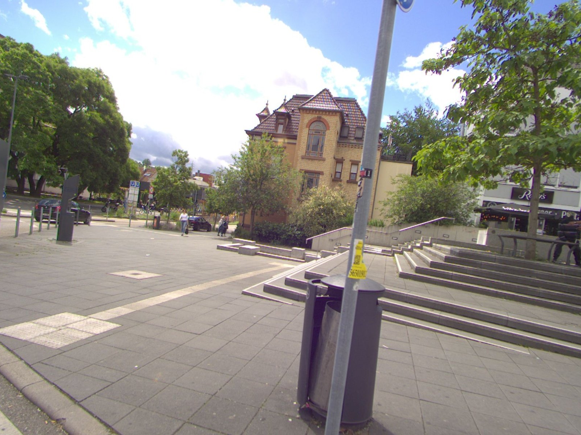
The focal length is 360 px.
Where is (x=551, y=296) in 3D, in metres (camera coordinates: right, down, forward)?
(5.05, 1.49, 7.11)

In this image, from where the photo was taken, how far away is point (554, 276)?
7629 millimetres

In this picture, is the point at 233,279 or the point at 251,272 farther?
the point at 251,272

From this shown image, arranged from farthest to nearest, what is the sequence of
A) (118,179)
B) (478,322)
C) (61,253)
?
(118,179)
(61,253)
(478,322)

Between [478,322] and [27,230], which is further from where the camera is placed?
[27,230]

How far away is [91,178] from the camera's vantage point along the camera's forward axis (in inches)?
1605

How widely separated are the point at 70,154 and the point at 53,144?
5631 millimetres

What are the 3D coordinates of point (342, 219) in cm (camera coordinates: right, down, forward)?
(347, 17, 2418)

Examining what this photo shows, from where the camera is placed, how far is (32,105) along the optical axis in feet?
110

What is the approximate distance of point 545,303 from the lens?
687cm

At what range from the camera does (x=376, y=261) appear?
11.3 metres

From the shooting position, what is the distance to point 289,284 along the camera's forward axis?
698 centimetres

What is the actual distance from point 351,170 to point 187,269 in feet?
74.6

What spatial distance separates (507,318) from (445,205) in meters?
16.6

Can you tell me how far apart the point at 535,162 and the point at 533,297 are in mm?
3498

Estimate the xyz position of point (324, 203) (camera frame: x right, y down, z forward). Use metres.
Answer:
(2.30, -0.90, 24.80)

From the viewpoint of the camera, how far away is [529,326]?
5.44 m

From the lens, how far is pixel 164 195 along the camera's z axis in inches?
1125

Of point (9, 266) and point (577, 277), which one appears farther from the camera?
point (577, 277)

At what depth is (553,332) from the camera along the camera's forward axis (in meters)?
5.29

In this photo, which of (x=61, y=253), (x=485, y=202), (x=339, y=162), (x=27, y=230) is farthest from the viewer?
(x=339, y=162)

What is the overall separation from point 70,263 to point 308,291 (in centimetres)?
546

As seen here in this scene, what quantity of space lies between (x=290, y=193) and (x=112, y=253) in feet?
63.5
